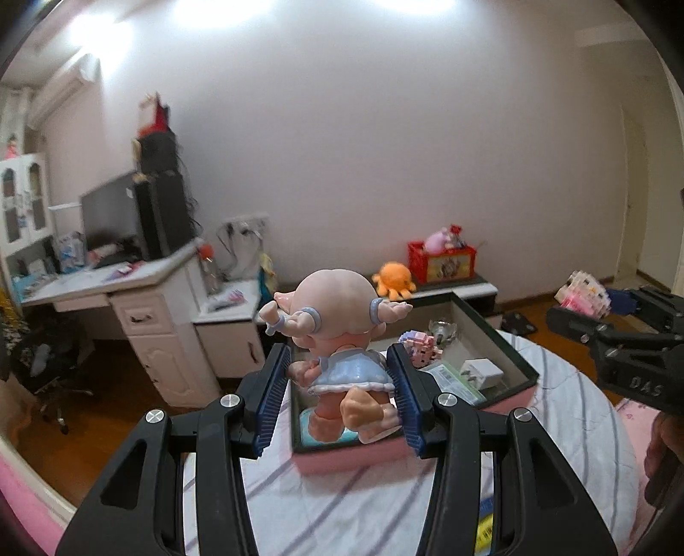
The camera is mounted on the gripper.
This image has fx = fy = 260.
Operator: Please report the distance between the lens and the doll at column 342, row 342. Reply in plain English.
Robot: 4.1 inches.
Operator: How far away from the viewer does the small brick toy at column 421, row 349 sit? Reply in plain English.
Robot: The small brick toy at column 421, row 349 sits about 12.5 inches away.
Operator: how far apart the doll at column 342, row 342 and the small brick toy at column 421, row 349
Reply in plain English.
Robot: About 9.7 inches apart.
Operator: Compute the depth of point column 131, row 259 in camera coordinates. Reply in plain English.
Robot: Its depth is about 39.6 inches.
Operator: Roughly how far is point column 272, row 161 from the white plug at column 481, row 372 in the actual scene? Reply in plain English.
Robot: Roughly 48.8 inches.
